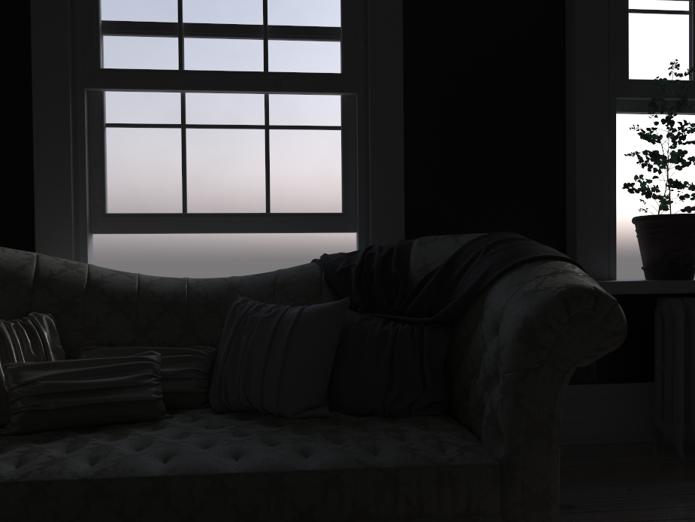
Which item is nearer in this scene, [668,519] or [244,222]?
[668,519]

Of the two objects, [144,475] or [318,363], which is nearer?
[144,475]

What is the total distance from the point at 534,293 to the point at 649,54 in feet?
7.52

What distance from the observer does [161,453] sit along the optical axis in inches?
79.5

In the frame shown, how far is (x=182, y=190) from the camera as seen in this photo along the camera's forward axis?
136 inches

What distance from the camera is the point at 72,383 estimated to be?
229cm

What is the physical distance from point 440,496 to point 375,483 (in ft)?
0.64

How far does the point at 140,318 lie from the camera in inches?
110

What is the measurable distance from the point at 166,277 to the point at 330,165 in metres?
1.08

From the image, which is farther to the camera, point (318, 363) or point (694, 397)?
point (694, 397)

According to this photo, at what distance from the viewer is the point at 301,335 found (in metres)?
2.49

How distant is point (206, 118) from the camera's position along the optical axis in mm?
3490

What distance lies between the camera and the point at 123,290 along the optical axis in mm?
2852

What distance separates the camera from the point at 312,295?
2.87 metres

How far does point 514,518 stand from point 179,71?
8.60 feet

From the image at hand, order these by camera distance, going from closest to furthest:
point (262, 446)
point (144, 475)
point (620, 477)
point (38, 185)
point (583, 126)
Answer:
point (144, 475), point (262, 446), point (620, 477), point (38, 185), point (583, 126)

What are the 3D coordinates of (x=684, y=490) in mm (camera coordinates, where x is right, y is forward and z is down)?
(1487, 2888, 1012)

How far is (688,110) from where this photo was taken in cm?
370

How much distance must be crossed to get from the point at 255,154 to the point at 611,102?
1.93 m

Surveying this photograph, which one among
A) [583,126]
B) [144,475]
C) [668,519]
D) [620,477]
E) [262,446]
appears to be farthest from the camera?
[583,126]

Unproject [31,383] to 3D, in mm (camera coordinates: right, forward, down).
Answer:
(-1075, 2273, 416)

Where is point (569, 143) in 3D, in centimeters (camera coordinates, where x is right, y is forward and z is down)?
(121, 364, -64)

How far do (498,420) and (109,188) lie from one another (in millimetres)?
2361
